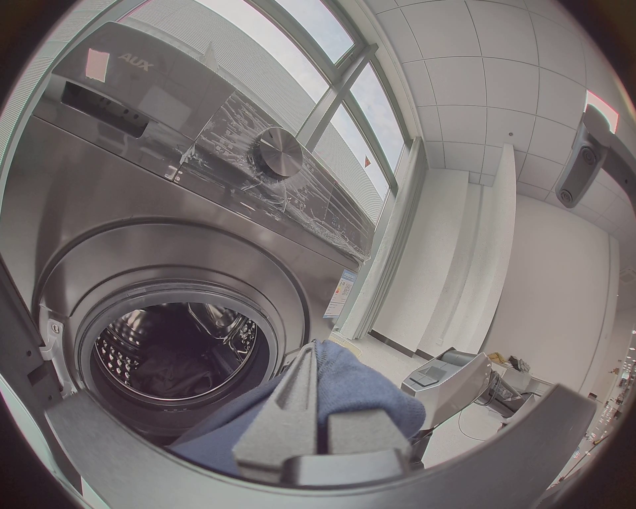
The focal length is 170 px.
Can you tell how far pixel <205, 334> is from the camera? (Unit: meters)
0.451 m.

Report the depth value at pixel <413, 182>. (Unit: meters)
1.973 m.

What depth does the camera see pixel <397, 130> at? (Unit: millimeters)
1834 mm.

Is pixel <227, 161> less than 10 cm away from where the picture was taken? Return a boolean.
False

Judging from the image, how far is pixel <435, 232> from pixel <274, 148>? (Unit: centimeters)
255.2 cm.

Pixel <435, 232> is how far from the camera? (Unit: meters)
2.087 m.

